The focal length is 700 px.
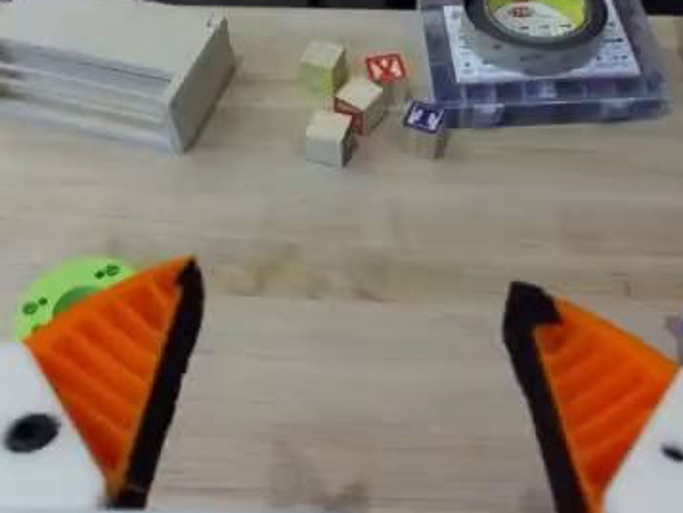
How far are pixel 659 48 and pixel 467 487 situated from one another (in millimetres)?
389

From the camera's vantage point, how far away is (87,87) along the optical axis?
0.57 m

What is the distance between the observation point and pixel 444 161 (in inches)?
21.74

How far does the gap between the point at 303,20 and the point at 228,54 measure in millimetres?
94

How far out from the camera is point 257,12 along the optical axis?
66.0cm

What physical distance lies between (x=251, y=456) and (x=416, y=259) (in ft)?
0.58

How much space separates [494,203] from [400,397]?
0.563ft

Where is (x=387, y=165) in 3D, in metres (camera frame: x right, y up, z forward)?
(0.036, 0.072, 0.552)

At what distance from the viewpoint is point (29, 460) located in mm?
120

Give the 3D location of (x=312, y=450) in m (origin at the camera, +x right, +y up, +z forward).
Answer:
(-0.018, -0.119, 0.429)

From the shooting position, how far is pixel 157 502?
0.41 m

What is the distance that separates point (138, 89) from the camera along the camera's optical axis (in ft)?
1.85

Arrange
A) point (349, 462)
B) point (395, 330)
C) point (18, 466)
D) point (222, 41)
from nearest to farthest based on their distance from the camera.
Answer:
point (18, 466) < point (349, 462) < point (395, 330) < point (222, 41)

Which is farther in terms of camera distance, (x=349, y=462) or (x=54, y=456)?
(x=349, y=462)

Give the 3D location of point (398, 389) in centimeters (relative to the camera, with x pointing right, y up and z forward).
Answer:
(3.7, -8.5, 44.9)

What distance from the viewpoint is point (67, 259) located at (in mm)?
510

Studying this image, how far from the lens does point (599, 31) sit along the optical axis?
1.770 ft

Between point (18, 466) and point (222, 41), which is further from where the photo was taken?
point (222, 41)

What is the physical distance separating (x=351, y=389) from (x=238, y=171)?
0.668ft

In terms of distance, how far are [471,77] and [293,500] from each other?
345mm

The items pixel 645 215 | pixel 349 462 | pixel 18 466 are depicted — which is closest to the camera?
pixel 18 466

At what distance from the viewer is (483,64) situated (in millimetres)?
560

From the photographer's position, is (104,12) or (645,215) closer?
(645,215)
